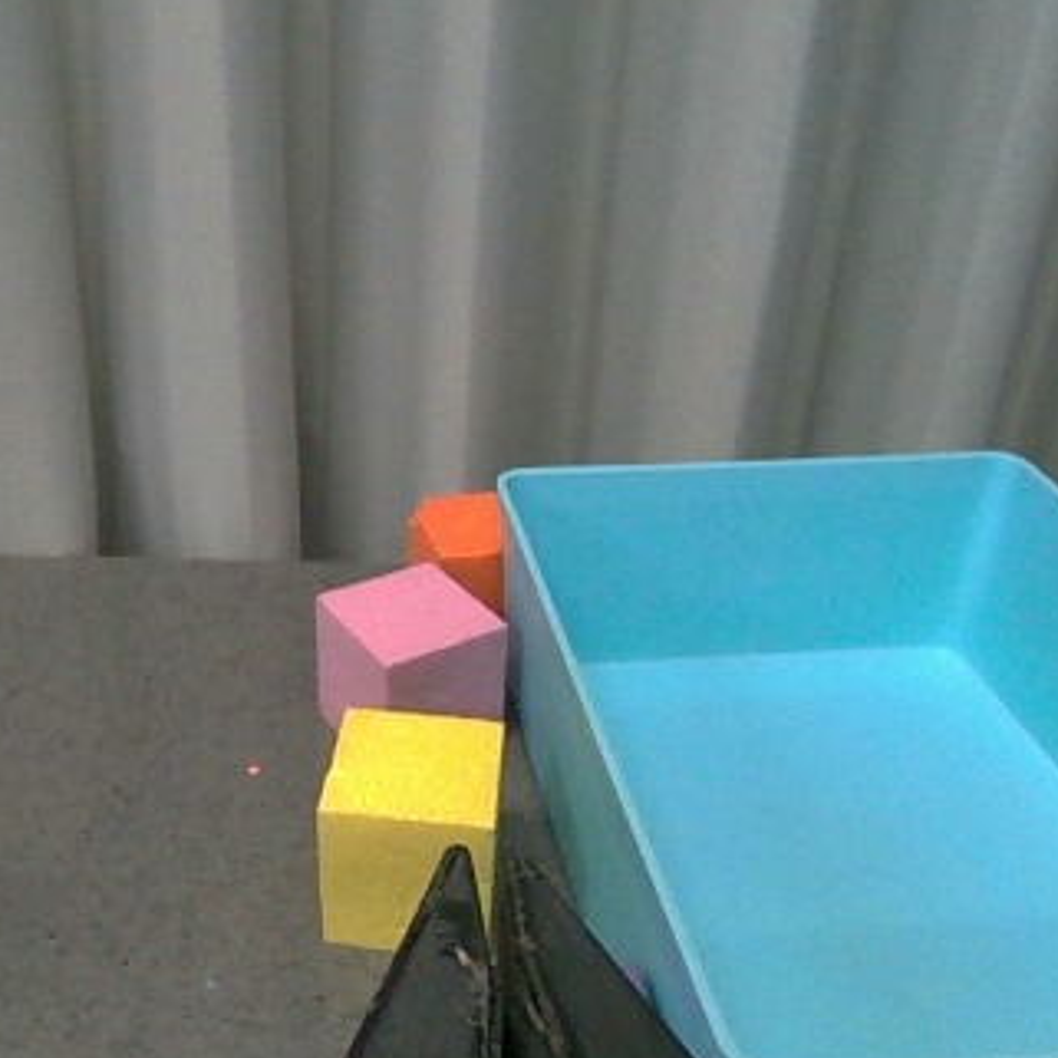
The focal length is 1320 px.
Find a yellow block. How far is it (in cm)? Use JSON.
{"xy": [416, 776], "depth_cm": 44.9}
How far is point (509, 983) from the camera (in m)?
0.08
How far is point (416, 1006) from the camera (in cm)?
8.0
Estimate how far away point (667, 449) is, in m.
0.70
